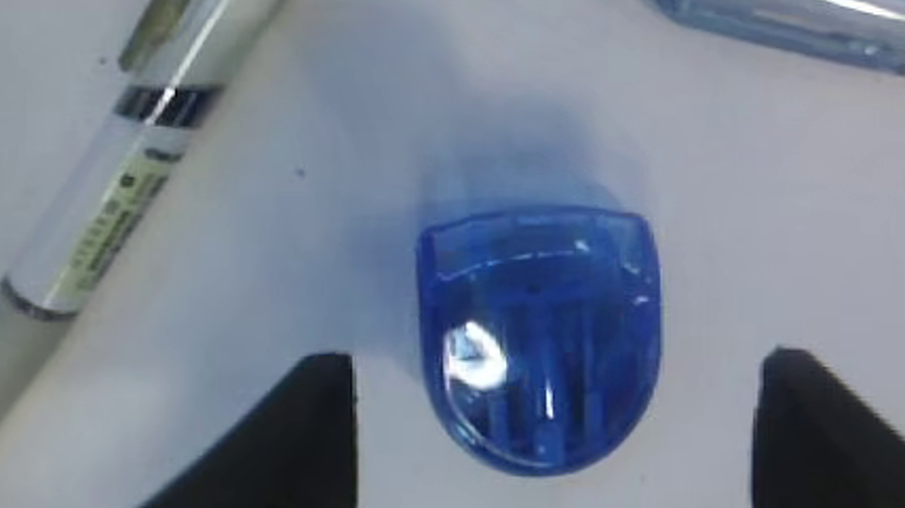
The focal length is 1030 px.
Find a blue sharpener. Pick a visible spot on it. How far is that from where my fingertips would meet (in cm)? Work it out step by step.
Where the fingertips would meet: pixel (556, 427), depth ≈ 12.0 cm
Blue sharpener: pixel (536, 338), depth ≈ 15.3 cm
Ahead = object depth − fingertip depth = 15.3 − 12.0 = 3.3 cm
Right of the fingertips ≈ -0.2 cm
Down from the fingertips ≈ -0.5 cm
Distance = √(ahead² + right² + down²) = √(3.3² + (-0.2)² + (-0.5)²) = 3.3 cm
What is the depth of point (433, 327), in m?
0.154
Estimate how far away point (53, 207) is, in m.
0.148
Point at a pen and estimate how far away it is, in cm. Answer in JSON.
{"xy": [138, 150], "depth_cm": 14.5}
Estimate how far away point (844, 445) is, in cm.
9.4
